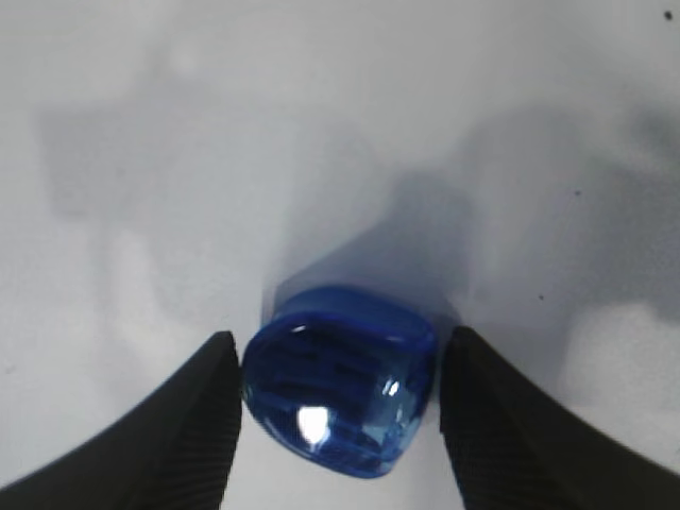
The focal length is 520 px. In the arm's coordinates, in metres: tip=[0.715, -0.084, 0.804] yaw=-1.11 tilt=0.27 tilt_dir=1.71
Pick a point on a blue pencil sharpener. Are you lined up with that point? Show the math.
Blue pencil sharpener: pixel (338, 371)
Spot straight below the gripper: (336, 344)
Error right in the picture ≈ 0.004 m
Error up in the picture ≈ 0.000 m
Picture right, in the arm's axes = (cos(yaw), sin(yaw)) = (cos(-1.11), sin(-1.11)) = (0.445, -0.896)
Picture up, in the arm's axes = (-sin(yaw), cos(yaw)) = (0.896, 0.445)
Move = error right × picture right + error up × picture up = 0.004 × (0.445, -0.896) + 0.000 × (0.896, 0.445) = (0.002, -0.004) m
New position = tip + move = (0.715, -0.084) + (0.002, -0.004) = (0.717, -0.088) m
Length of the move = √(0.002² + (-0.004)²) = 0.004 m
Lined up (within 0.02 m)? 0.004 < 0.02, so yes
